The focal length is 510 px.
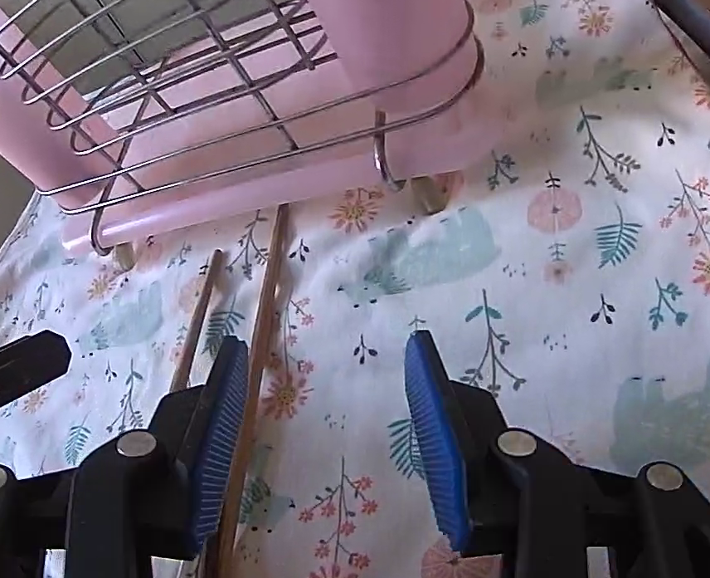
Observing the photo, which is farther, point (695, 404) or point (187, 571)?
point (187, 571)

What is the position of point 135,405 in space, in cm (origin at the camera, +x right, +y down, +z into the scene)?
(-10.7, 6.1, 23.3)

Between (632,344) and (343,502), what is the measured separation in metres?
0.11

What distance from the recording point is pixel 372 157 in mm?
204

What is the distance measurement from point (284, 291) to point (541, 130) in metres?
0.14

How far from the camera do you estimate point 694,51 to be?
0.725ft

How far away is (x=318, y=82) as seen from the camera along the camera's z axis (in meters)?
0.24

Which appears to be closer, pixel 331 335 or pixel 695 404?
pixel 695 404

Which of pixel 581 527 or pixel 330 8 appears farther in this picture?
pixel 330 8

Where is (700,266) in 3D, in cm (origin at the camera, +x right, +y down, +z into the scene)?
(12.4, -0.3, 15.4)

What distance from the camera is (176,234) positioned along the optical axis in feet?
0.93

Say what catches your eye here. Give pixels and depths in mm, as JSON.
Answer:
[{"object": "floral cloth", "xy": [613, 332], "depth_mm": 161}, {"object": "pink tray", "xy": [191, 174], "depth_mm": 245}]

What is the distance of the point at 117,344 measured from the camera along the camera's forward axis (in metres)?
0.25

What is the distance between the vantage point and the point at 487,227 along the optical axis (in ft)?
0.68

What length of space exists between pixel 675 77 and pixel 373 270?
0.548ft

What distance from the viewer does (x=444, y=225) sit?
0.22 meters

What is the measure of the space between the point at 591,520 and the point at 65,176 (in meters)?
0.29

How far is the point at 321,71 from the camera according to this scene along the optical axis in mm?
241
